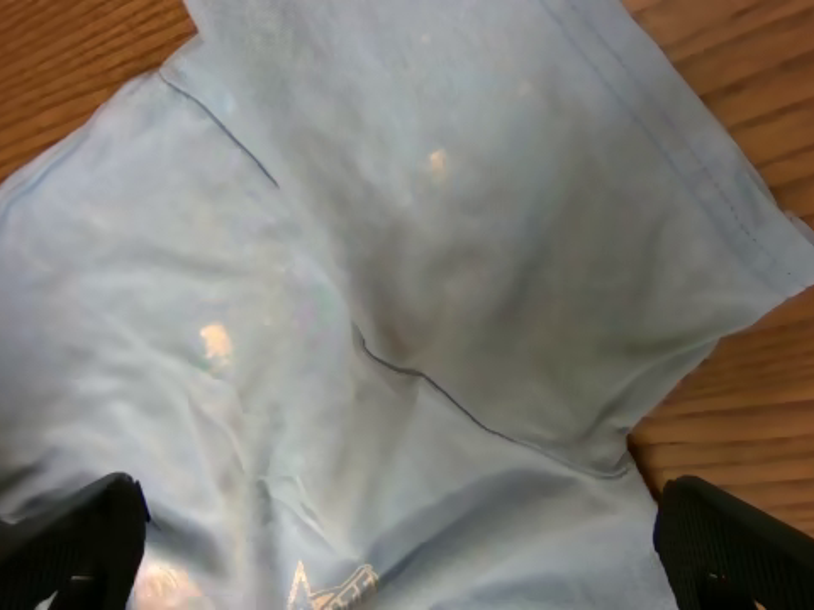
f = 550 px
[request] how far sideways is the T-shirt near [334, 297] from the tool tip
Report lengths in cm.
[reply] Left by 2.4 centimeters.
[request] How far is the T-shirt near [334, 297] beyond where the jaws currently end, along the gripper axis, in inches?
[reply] About 4.2 inches.
